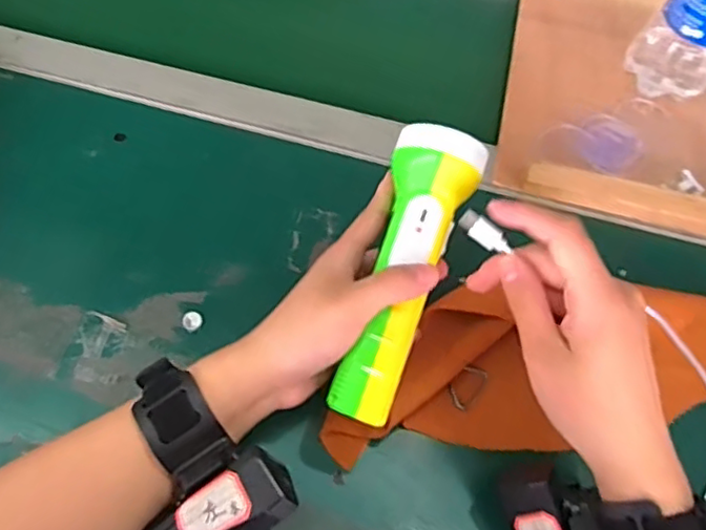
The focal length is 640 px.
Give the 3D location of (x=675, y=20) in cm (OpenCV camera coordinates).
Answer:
(22.1, -17.2, 46.1)

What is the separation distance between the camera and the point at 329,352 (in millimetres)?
346

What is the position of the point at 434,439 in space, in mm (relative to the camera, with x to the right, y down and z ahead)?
(46, 101, 401)

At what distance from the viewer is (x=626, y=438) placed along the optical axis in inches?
12.42

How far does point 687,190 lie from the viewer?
18.90 inches

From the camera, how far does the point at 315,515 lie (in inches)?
14.94

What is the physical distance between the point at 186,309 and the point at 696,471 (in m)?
0.322

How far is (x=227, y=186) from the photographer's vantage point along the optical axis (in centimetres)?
49.3

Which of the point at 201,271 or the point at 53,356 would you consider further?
the point at 201,271

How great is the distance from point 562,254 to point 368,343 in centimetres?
10.8

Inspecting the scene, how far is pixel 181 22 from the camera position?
3.551 feet

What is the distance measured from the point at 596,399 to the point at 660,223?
0.204 m

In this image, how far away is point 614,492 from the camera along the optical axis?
12.53 inches

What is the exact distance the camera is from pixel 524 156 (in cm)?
48.2

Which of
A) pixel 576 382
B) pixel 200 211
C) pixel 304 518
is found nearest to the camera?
pixel 576 382

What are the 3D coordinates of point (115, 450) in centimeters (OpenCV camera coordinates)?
(-12.1, 9.4, 32.5)

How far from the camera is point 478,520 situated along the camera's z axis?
390mm

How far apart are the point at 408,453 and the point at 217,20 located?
902 mm

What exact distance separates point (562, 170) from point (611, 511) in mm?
231

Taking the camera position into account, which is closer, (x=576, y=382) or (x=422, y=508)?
(x=576, y=382)

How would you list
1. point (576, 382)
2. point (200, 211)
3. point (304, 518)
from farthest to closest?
1. point (200, 211)
2. point (304, 518)
3. point (576, 382)

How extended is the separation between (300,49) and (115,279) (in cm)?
67.3
